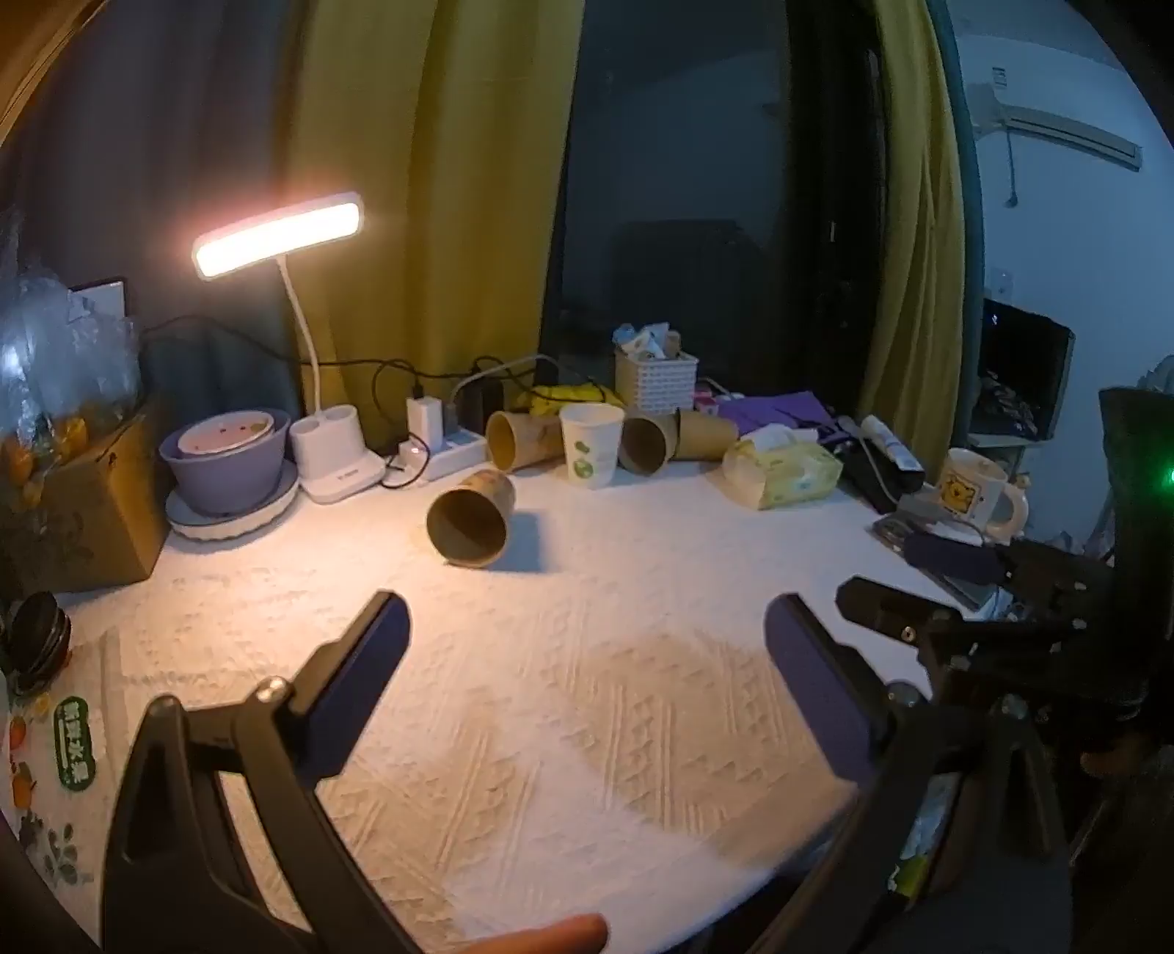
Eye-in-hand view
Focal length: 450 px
1. Tracing a straight line with your finger from the white cup at (593,428) toward the desk lamp at (336,465), do you move right or left?
Left.
2. If you faced the camera, which of your ears, left or right, would be farther from the purple bowl at (218,485)?
Left.
